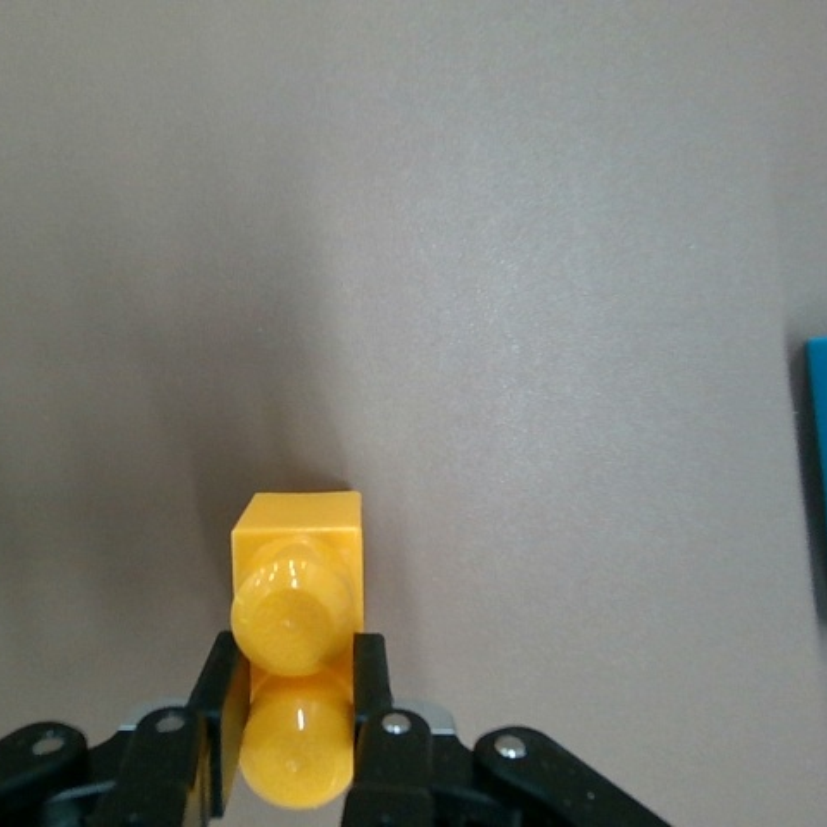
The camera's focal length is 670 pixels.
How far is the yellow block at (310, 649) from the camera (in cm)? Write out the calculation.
Physical size ≈ 2.3 cm
Edges: (242, 649), (350, 649)
Apparent size = 350 - 242 = 108 px
Distance from the camera = focal length × physical size / apparent size = 670 × 2.3 / 108 = 14.3 cm
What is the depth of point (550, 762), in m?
0.106
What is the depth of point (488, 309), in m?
0.192
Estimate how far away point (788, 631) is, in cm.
20.1
